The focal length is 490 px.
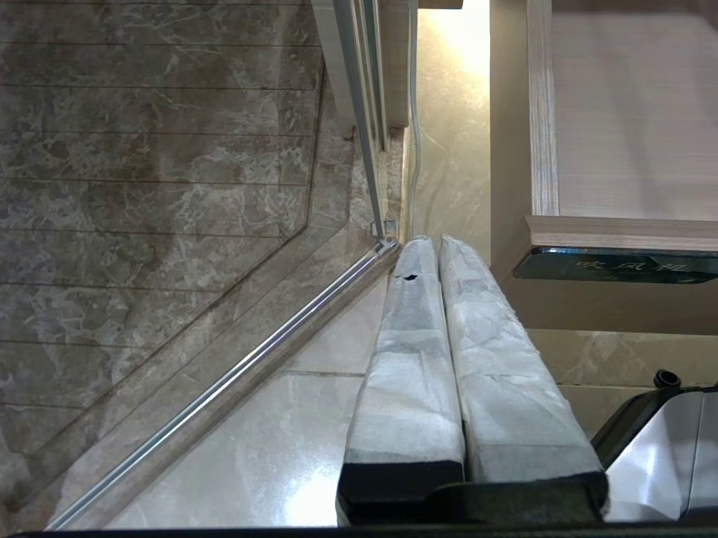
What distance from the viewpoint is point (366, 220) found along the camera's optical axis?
65.1 centimetres

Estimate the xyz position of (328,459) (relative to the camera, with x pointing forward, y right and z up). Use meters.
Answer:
(0.609, -0.038, -0.239)

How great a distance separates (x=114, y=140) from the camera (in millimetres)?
738

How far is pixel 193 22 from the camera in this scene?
0.787 metres

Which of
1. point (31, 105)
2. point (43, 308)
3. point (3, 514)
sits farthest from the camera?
point (31, 105)

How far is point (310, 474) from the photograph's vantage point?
60.7 centimetres

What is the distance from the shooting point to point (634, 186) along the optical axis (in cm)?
40.7

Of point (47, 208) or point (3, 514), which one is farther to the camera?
point (47, 208)

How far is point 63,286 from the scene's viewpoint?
68.1 cm

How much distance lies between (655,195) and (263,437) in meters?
0.515

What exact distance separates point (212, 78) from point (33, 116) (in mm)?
270

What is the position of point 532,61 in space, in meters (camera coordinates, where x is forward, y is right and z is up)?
(0.307, 0.111, 0.133)

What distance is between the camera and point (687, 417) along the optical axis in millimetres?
371

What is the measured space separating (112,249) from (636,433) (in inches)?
25.93

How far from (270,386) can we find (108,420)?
0.204 m

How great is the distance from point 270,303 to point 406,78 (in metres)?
0.327

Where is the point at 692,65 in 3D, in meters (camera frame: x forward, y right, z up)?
(0.428, 0.306, 0.187)

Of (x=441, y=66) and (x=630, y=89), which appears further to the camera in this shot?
(x=441, y=66)

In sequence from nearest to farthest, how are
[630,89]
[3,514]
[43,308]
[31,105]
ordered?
1. [630,89]
2. [3,514]
3. [43,308]
4. [31,105]

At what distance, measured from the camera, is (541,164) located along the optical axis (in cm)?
28.5

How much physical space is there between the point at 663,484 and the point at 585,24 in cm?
41.0

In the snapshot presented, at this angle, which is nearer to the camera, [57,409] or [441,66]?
[57,409]

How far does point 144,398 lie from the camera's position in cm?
63.4
